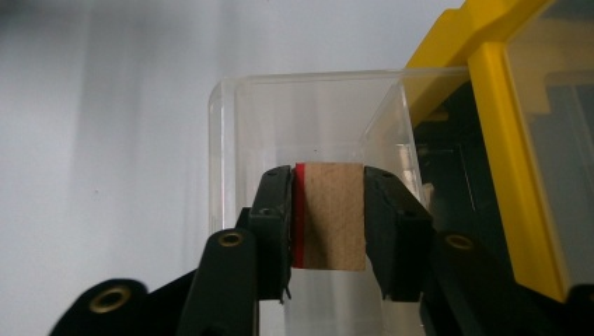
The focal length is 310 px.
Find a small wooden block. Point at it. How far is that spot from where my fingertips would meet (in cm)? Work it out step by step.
Where the fingertips would meet: pixel (320, 185), depth ≈ 11.2 cm
Small wooden block: pixel (328, 220), depth ≈ 8.1 cm
Ahead = object depth - fingertip depth = 8.1 - 11.2 = -3.1 cm
Right of the fingertips ≈ 0.0 cm
Down from the fingertips ≈ 0.7 cm
Total distance = sqrt(ahead^2 + right^2 + down^2) = sqrt((-3.1)^2 + 0.0^2 + 0.7^2) = 3.2 cm
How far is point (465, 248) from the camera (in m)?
0.063
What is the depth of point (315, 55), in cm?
24.6
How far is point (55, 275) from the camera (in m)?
0.192
